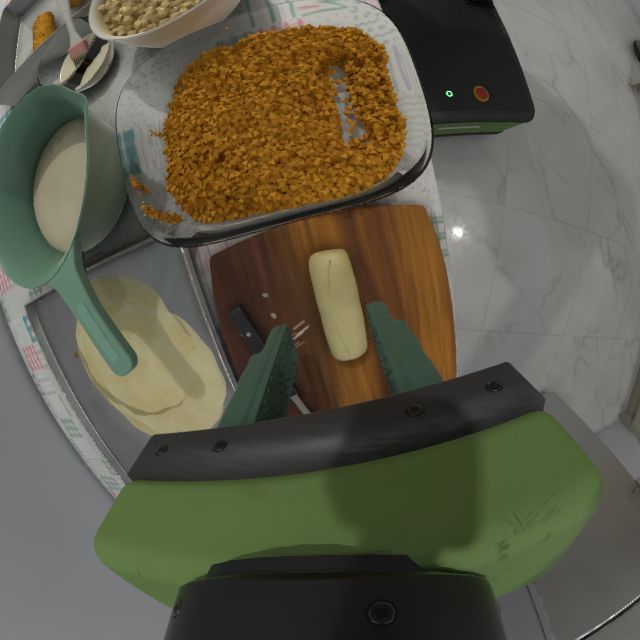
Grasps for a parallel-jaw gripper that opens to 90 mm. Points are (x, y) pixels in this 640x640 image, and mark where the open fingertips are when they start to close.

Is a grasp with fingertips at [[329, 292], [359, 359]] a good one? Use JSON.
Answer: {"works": false, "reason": "finger_hits_object"}

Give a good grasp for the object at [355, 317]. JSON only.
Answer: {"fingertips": [[306, 309], [373, 295]]}

